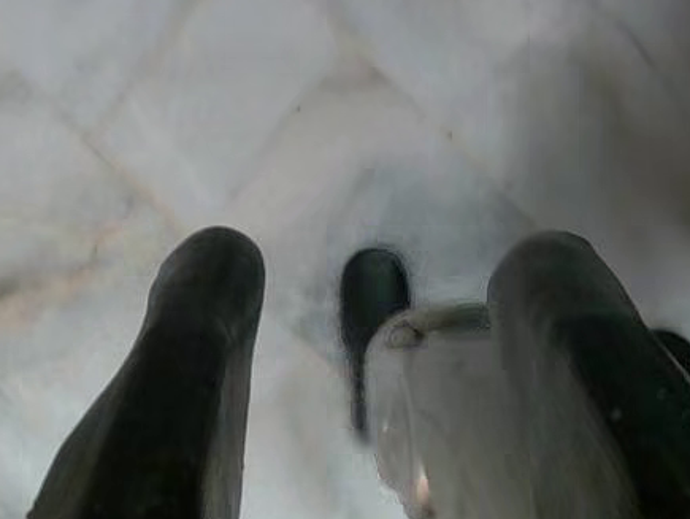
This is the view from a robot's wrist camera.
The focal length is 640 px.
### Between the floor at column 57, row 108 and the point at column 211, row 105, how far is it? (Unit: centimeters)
Around 15.2 cm

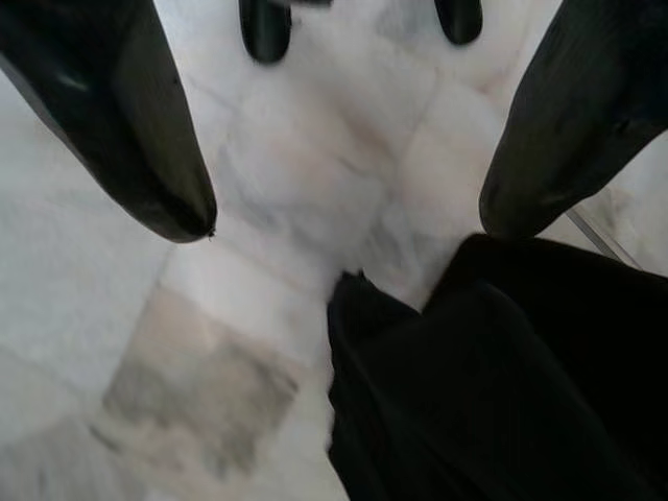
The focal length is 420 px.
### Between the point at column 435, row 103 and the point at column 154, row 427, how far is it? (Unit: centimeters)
Around 76.0 cm

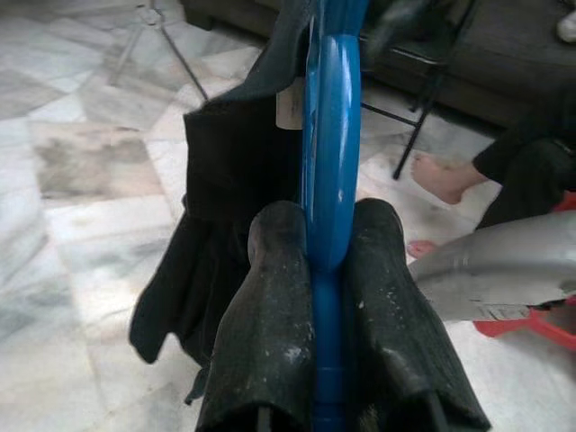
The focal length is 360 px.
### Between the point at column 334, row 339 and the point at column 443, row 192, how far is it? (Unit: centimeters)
Around 109.4 cm

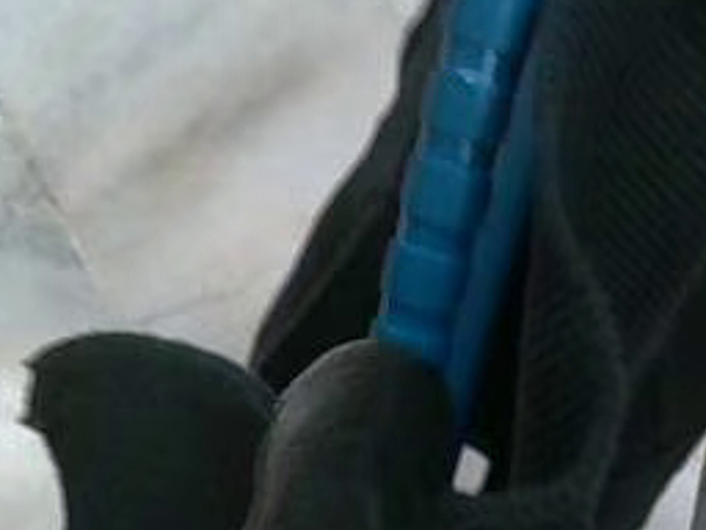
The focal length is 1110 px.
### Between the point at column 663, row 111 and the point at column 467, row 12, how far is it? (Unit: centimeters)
Around 2.0 cm

